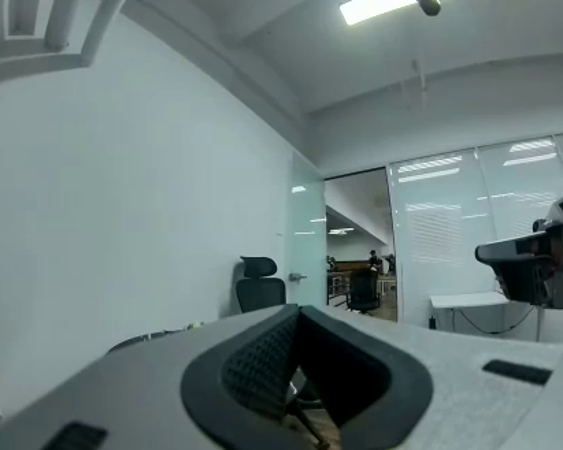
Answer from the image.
The point at (263,77) sits 213 centimeters from the camera.
The photo places the point at (248,19) at a depth of 140 centimeters.
The distance separating the point at (263,77) and the point at (418,52) is roughly 192 centimeters.
In this image, the depth of the point at (418,52) is roughly 165 centimeters.
The distance between the lens and the point at (399,33) is 148 centimeters.
The distance from the camera to the point at (429,153) is 208 centimeters.
